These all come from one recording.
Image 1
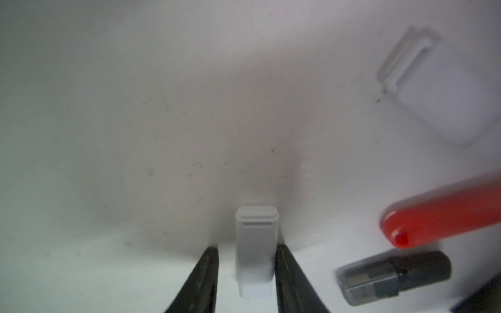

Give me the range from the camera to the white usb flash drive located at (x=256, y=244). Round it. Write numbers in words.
Three inches.
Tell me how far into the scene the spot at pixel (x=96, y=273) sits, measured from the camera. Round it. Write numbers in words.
Four inches.
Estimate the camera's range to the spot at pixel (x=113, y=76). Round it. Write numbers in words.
Two inches.
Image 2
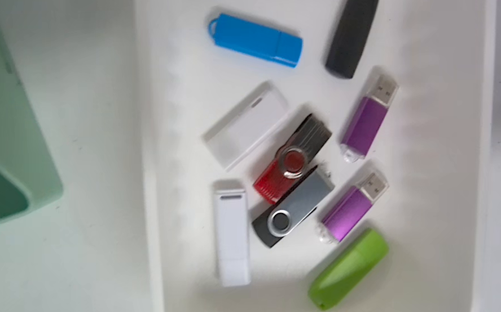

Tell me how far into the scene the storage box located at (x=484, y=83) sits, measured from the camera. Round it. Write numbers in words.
Seven inches.
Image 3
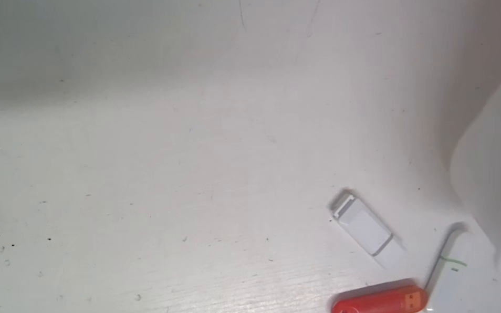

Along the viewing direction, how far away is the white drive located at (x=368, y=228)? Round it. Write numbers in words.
Nine inches.
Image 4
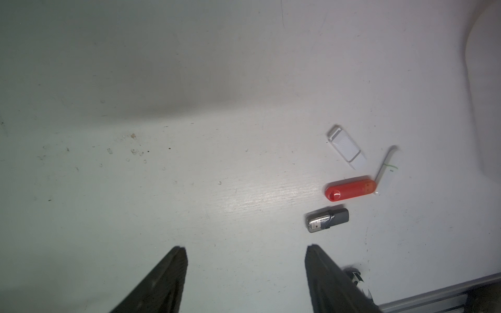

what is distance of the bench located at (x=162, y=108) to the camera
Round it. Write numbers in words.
Seven inches.
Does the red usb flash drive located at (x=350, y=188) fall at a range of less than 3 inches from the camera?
No.
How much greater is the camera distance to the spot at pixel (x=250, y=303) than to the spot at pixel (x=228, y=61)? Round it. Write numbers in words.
Three inches.
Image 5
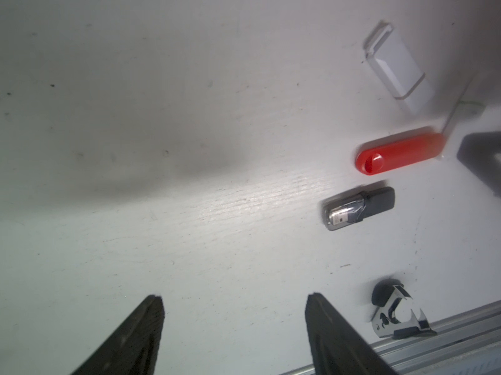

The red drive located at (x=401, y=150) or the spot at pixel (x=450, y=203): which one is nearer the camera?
The red drive located at (x=401, y=150).
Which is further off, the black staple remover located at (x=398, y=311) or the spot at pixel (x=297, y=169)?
The black staple remover located at (x=398, y=311).
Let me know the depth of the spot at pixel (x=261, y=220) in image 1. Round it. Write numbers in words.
Three inches.
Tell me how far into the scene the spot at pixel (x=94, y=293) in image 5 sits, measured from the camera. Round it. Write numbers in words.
Six inches.
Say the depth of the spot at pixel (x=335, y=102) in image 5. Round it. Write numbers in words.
Five inches.
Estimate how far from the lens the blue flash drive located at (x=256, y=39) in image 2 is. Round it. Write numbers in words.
Nine inches.
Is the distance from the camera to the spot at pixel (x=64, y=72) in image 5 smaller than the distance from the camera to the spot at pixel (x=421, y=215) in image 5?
Yes.
